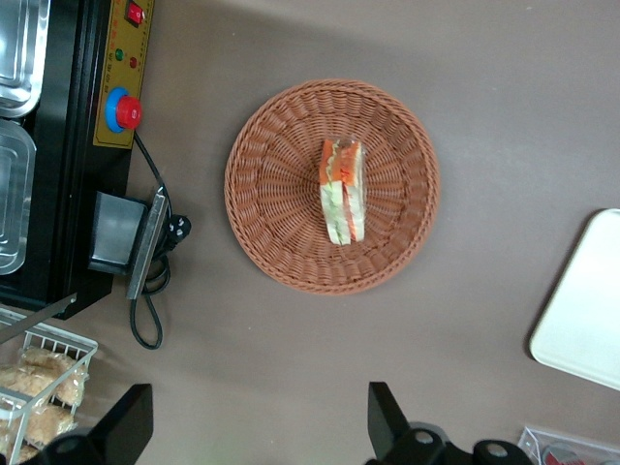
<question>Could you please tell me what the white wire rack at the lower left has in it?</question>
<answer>It has pale, bread-like food items in clear packaging in it.</answer>
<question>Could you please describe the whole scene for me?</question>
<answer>The photo looks down on a grey surface with a round woven basket that has a wrapped sandwich-like item in it. On the left are a black machine with a yellow control panel and a white wire basket of packaged food, while a white flat object sits at the right edge. Dark gripper parts are visible along the bottom, near a clear container in the lower right corner.</answer>
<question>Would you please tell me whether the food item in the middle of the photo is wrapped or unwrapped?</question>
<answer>It is wrapped in clear packaging.</answer>
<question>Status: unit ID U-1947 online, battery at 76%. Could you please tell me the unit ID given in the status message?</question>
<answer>The unit ID is U-1947.</answer>
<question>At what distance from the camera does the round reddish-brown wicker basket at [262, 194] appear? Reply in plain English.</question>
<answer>I'd say 0.553m.</answer>
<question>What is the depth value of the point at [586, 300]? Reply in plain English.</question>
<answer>Somewhere near 0.584m.</answer>
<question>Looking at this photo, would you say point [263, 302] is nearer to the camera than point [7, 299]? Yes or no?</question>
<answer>no</answer>
